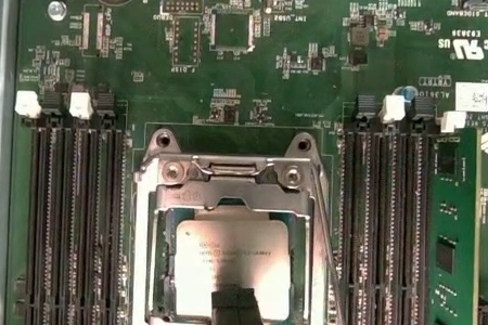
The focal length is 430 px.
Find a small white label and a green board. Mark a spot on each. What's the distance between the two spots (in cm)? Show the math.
Small white label: at (470, 94), depth ≈ 17.0 cm
Green board: at (195, 57), depth ≈ 17.4 cm
Difference in the image plane ≈ 11.0 cm
Depth difference = 17.4 − 17.0 = 0.4 cm
Distance = √(difference in the image plane² + depth difference²) = √(11.0² + 0.4²) = 11.0 cm
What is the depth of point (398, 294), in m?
0.17
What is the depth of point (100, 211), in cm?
17.3
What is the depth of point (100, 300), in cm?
17.1
